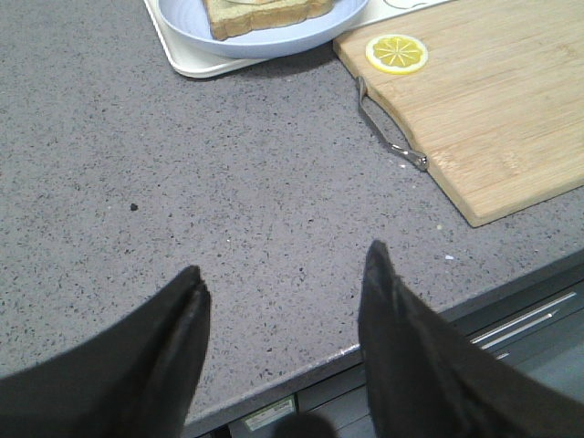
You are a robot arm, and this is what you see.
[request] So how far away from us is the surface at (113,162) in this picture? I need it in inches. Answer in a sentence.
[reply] Seen from the camera, the surface at (113,162) lies at a depth of 15.1 in.
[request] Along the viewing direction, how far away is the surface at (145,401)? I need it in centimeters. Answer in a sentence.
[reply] Relative to the camera, the surface at (145,401) sits at a depth of 7.8 cm.
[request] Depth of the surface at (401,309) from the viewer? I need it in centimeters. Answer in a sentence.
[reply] Looking through the camera, the surface at (401,309) is about 9.7 cm away.
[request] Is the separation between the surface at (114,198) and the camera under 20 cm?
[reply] Nope.
